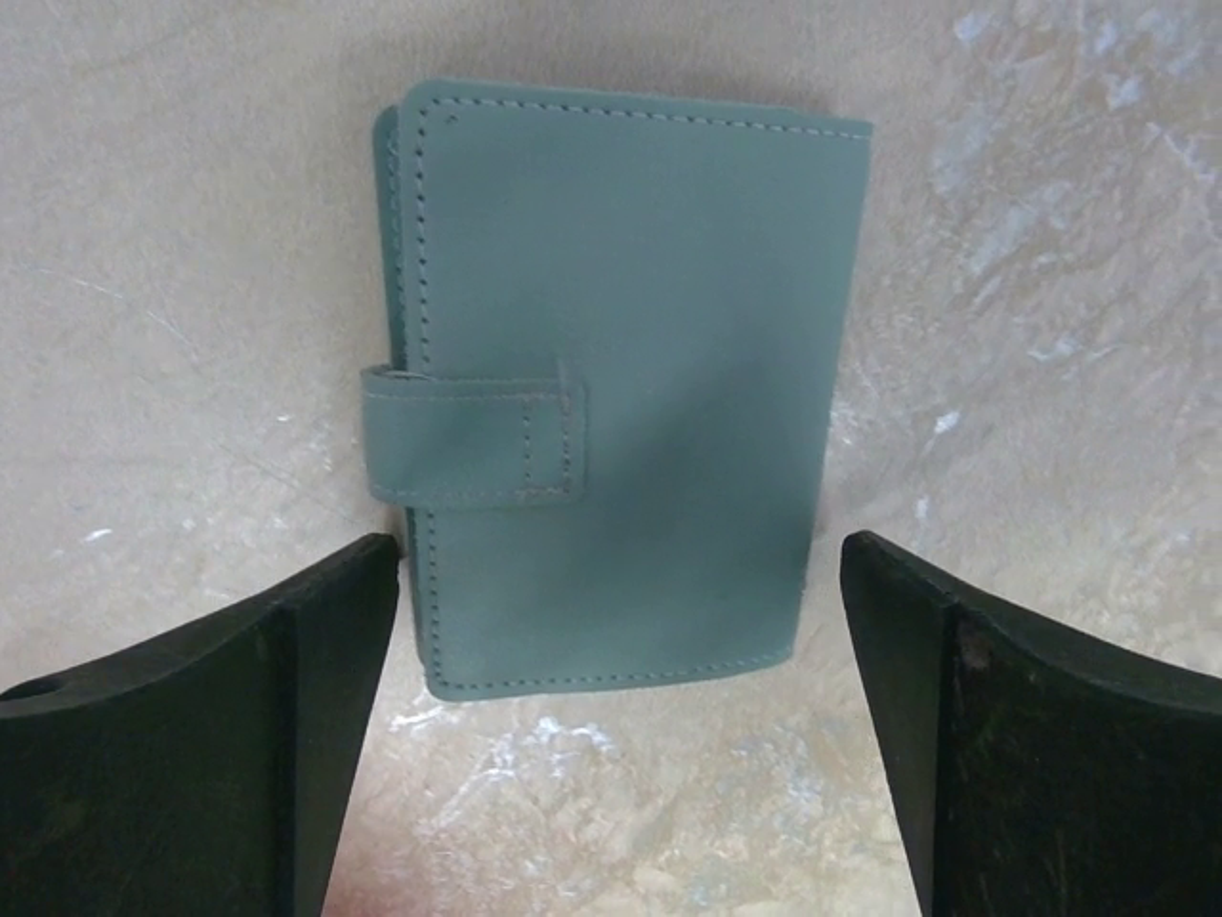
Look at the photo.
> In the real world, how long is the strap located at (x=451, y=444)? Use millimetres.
That's around 36 mm.
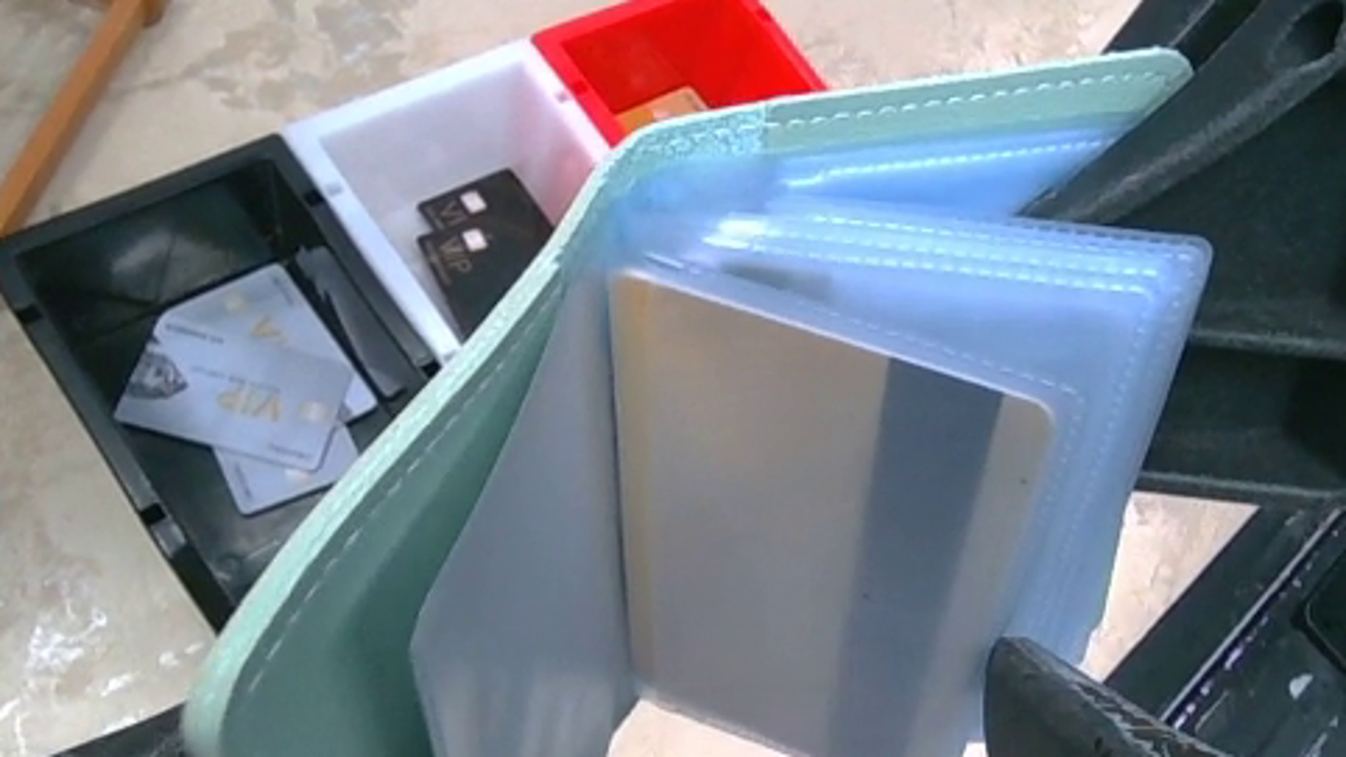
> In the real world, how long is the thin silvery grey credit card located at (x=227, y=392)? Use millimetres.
That's around 85 mm.
